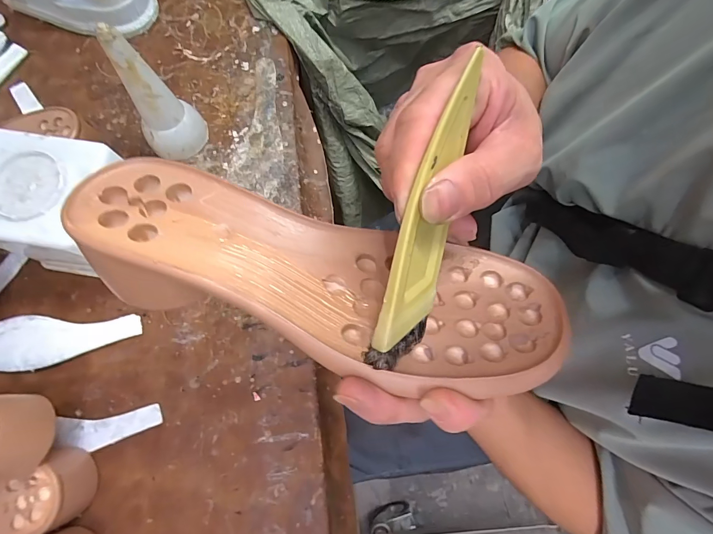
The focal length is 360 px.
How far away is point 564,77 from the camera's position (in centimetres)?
28.1

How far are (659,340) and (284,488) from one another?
1.103 feet

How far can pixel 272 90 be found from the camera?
1.538 ft

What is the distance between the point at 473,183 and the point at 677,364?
174mm

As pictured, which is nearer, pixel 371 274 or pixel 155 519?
pixel 371 274

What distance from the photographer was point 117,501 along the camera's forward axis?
356mm

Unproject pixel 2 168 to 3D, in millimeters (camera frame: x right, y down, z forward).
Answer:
(-307, -86, 316)

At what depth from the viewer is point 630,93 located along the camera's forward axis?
23.4 centimetres

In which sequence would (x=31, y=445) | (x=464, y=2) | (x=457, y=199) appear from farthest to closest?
(x=464, y=2) → (x=31, y=445) → (x=457, y=199)

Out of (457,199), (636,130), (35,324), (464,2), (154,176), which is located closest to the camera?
(457,199)

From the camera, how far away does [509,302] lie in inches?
7.47

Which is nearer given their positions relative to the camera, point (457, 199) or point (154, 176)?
point (457, 199)

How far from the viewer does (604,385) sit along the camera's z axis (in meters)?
0.247

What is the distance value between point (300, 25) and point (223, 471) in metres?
0.551

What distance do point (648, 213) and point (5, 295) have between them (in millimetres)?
602

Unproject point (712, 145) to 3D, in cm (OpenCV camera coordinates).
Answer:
(18.6, -6.3, 19.0)

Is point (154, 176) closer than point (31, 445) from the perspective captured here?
Yes

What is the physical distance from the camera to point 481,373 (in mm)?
162

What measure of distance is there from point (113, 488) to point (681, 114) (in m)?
0.544

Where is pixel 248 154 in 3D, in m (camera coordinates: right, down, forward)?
(-0.132, -0.137, 0.447)

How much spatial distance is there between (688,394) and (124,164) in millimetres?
320

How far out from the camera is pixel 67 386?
0.380 m

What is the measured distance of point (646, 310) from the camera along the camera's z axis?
0.224 metres
